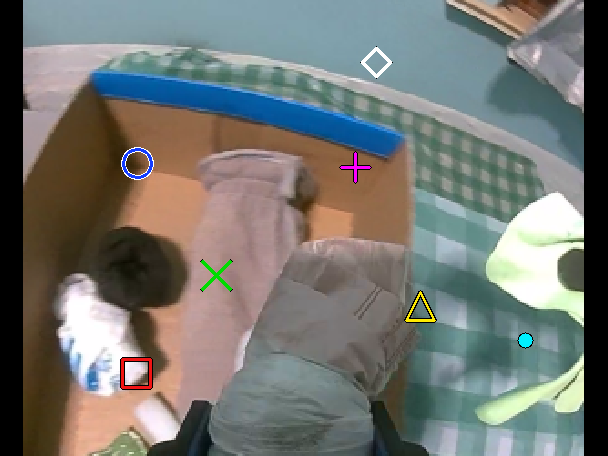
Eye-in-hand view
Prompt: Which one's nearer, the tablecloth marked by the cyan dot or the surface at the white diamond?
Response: The tablecloth marked by the cyan dot

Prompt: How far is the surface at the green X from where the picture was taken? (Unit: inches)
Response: 9.6 inches

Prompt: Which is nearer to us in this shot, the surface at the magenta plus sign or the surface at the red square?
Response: The surface at the red square

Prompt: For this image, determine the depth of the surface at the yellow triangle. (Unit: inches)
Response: 12.6 inches

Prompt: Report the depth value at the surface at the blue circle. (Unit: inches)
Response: 12.3 inches

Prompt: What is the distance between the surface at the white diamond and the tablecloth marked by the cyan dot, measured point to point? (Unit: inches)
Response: 27.3 inches

